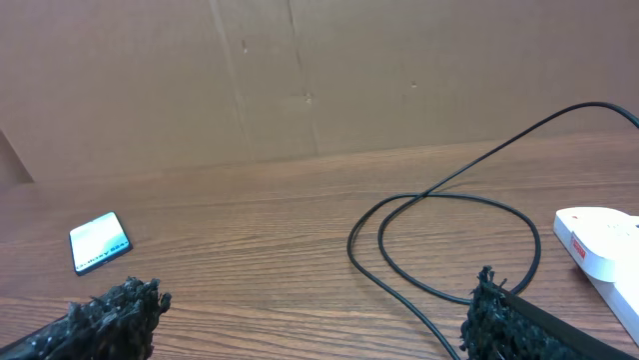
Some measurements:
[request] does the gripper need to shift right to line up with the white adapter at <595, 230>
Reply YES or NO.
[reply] YES
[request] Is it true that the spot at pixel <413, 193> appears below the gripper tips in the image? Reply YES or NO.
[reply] NO
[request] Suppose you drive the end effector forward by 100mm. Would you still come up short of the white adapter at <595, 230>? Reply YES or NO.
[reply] YES
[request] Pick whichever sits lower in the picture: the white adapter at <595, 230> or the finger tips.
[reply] the finger tips
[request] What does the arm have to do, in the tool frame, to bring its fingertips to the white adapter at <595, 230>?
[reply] right by 233mm, down by 80mm, forward by 157mm
